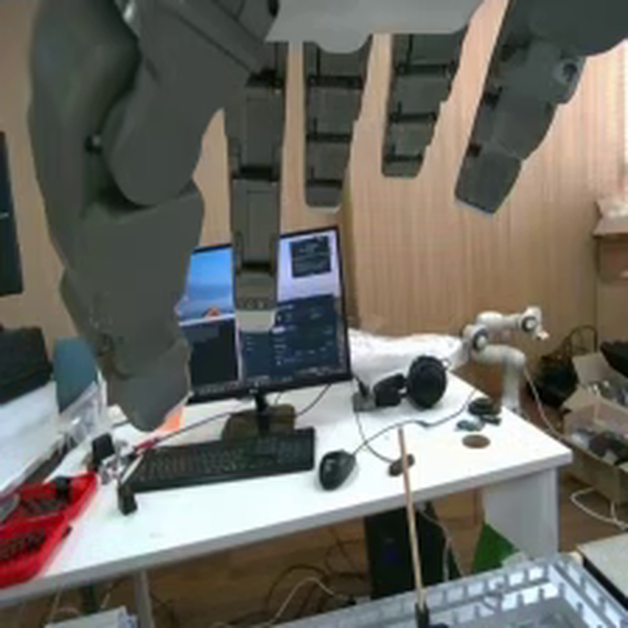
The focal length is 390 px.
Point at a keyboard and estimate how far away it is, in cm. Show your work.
Position in the image: (290, 452)
Edges: (131, 472), (312, 449)
Span in pixels = √((312 − 131)² + (472 − 449)²) = 182 px
Physical span ≈ 42.4 cm
Distance = focal length × physical span ÷ span in pixels = 390 × 42.4 ÷ 182 = 90.9 cm
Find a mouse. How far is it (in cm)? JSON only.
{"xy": [335, 469], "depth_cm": 77.0}
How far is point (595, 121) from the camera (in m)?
2.754
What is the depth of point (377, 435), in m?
0.926
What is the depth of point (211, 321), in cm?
104.8
